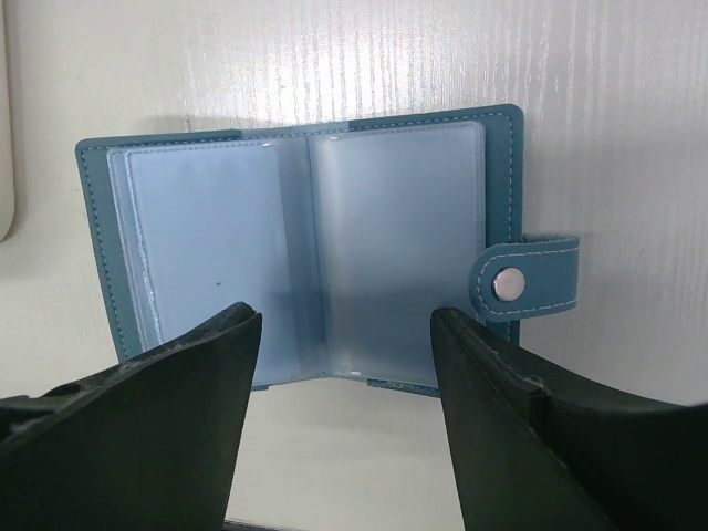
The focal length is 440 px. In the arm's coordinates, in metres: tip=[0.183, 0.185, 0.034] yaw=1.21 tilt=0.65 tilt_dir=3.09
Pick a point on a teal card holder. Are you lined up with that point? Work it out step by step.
Teal card holder: at (304, 254)
Spot straight below the gripper: (353, 302)
Offset right in the image ~ -0.017 m
Offset up in the image ~ 0.018 m
Image right, in the arm's axes = (cos(yaw), sin(yaw)) = (cos(1.21), sin(1.21)) = (0.353, 0.936)
Image up, in the arm's axes = (-sin(yaw), cos(yaw)) = (-0.936, 0.353)
Move = offset right * image right + offset up * image up = -0.017 * (0.353, 0.936) + 0.018 * (-0.936, 0.353) = (-0.023, -0.010) m
Target = tip + move = (0.183, 0.185) + (-0.023, -0.010) = (0.160, 0.175) m
Length of the move = sqrt((-0.023)**2 + (-0.010)**2) = 0.025 m
Lined up (within 0.02 m)? 0.025 >= 0.02, so no
